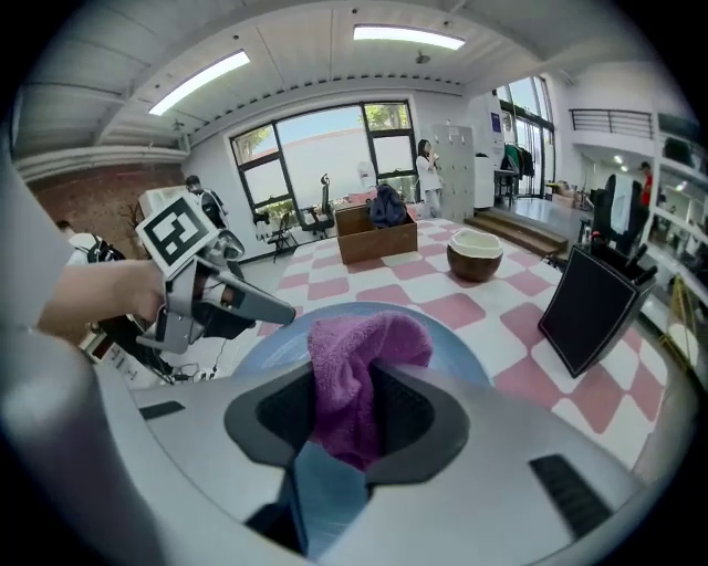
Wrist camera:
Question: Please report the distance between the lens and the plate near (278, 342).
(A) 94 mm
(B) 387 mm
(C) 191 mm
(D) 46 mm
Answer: C

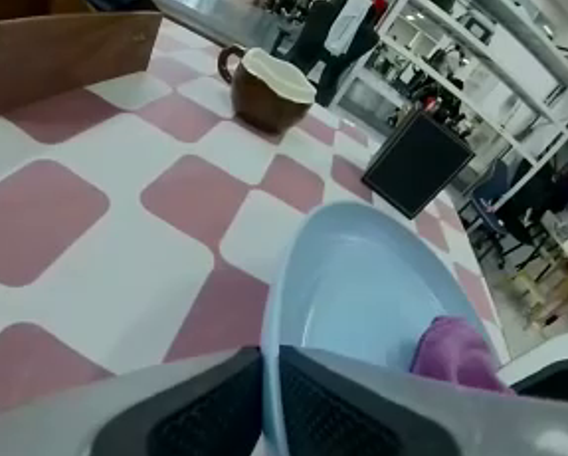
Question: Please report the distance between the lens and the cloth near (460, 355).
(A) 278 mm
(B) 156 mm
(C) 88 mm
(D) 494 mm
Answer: B

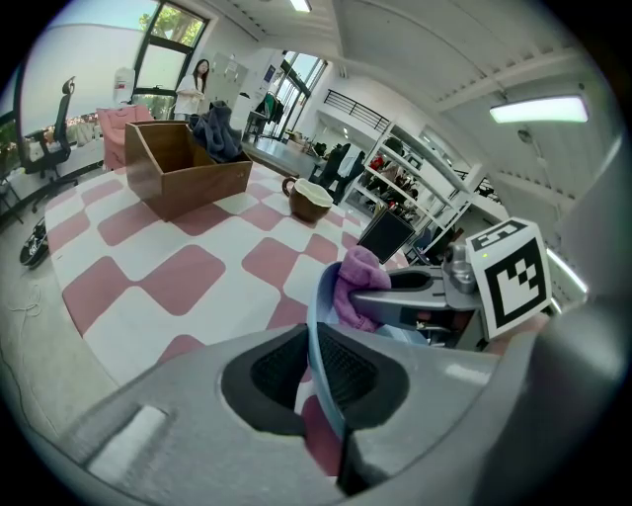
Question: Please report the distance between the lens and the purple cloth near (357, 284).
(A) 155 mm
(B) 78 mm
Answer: A

